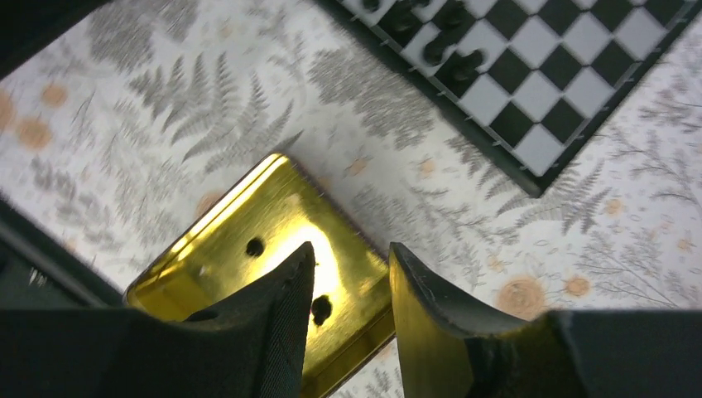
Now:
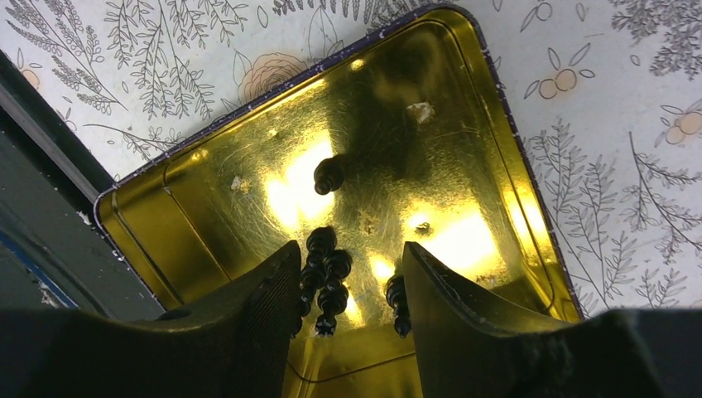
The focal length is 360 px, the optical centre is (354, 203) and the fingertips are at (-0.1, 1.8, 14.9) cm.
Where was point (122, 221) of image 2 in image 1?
[139, 302]
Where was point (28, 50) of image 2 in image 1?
[68, 231]
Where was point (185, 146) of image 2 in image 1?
[171, 247]
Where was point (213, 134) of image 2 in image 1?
[191, 237]
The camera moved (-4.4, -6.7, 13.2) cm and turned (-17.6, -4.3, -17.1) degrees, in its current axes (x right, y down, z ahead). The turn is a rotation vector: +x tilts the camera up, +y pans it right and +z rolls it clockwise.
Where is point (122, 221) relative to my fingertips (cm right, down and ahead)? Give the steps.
Same point in image 1: (139, 302)
Lens distortion: small
With the camera's turn undone = (139, 302) rotated by (17.6, 4.3, 17.1) degrees = (173, 129)
Disparity in y = 129 − 221 = -92 px
Pixels from centre = 129 − 203 = -74 px
Depth = (focal length × move down − pixels from centre × move ahead) ÷ disparity = (360 × (-6.7) − (-74) × 13.2) ÷ (-92) = (-2412 − (-976.8)) ÷ (-92) = -1435.2 ÷ (-92) = 15.6 cm
Right of the camera = (x − centre x) × depth ÷ focal length = (122 − 354) × 15.6 ÷ 360 = -10.1 cm
Down from the camera = (y − centre y) × depth ÷ focal length = (221 − 203) × 15.6 ÷ 360 = 0.8 cm
From the fingertips = (right, down, depth) − fingertips = (-10.1, 0.8, 15.6) − (-0.1, 1.8, 14.9) = (-10.0, -1.0, 0.7) cm
Is that point where the fingertips would close? no
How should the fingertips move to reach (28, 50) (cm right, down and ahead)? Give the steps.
Same point in image 1: (68, 231)
Lens distortion: small
With the camera's turn undone = (68, 231) rotated by (17.6, 4.3, 17.1) degrees = (115, 39)
Disparity in x = 115 − 28 = 87 px
Pixels from centre = 115 − 354 = -239 px
Depth = (focal length × move right − pixels from centre × move ahead) ÷ disparity = (360 × (-4.4) − (-239) × 13.2) ÷ 87 = (-1584 − (-3154.8)) ÷ 87 = 1570.8 ÷ 87 = 18.1 cm
Right of the camera ≈ -16.6 cm
Down from the camera ≈ -7.7 cm
From the fingertips = (right, down, depth) − fingertips = (-16.6, -7.7, 18.1) − (-0.1, 1.8, 14.9) = (-16.5, -9.5, 3.2) cm
Is that point where the fingertips would close? no
